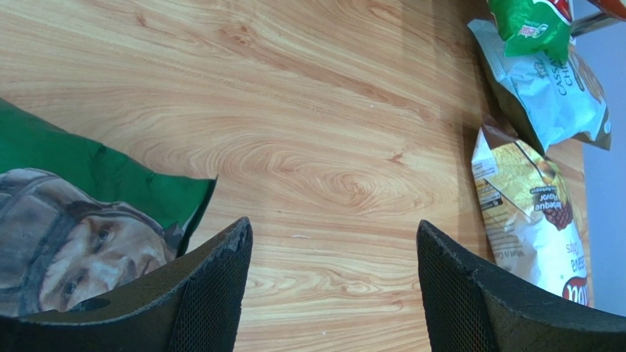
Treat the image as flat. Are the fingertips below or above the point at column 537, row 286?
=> The fingertips appear above the point at column 537, row 286 in the image.
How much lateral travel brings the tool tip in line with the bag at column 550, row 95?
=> Compared with the fingertips, the bag at column 550, row 95 sits off to the side by 25.6 centimetres to the right.
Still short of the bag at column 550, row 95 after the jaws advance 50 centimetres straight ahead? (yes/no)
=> No.
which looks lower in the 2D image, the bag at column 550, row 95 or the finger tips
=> The finger tips are lower in the 2D image.
